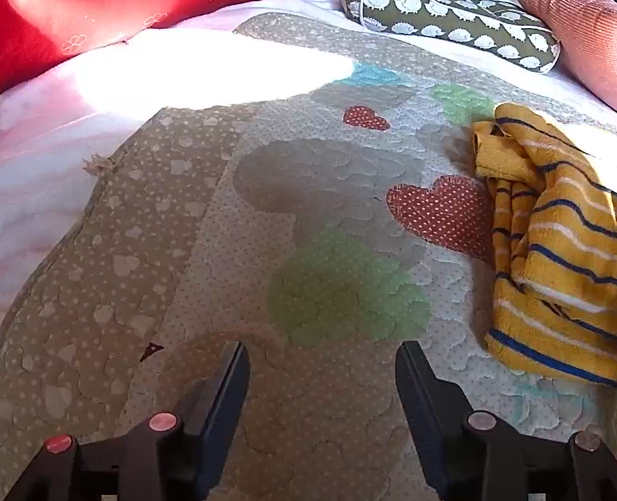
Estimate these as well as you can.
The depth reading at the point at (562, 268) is 7 inches.
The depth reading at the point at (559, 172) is 8 inches.
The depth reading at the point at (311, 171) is 11 inches.
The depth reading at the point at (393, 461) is 6 inches.
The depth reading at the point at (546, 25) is 19 inches.
